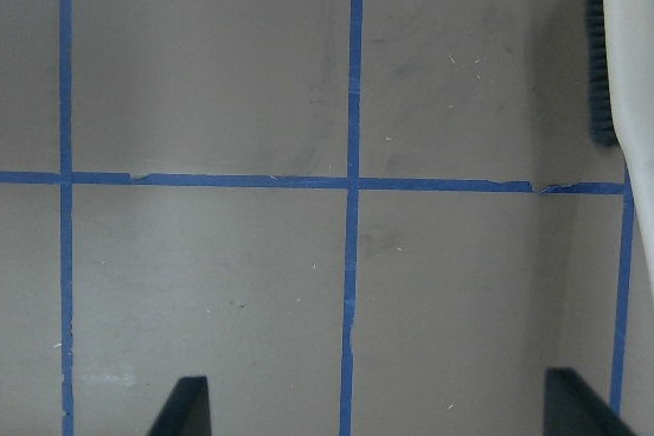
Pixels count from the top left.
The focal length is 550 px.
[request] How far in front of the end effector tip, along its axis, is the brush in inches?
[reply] 10
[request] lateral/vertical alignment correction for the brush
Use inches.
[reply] 8 to the right, 3 up
